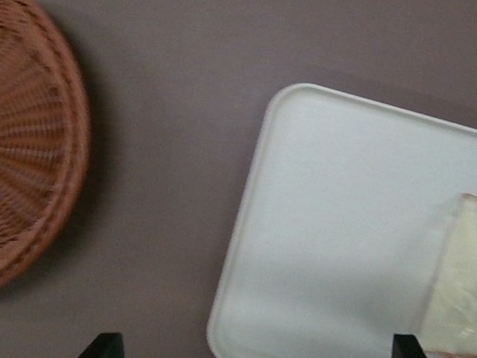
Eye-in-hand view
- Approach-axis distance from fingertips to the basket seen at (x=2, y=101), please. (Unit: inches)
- Around 10.6 inches to go.
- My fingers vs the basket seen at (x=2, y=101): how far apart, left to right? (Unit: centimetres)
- About 25.4 centimetres to the left.
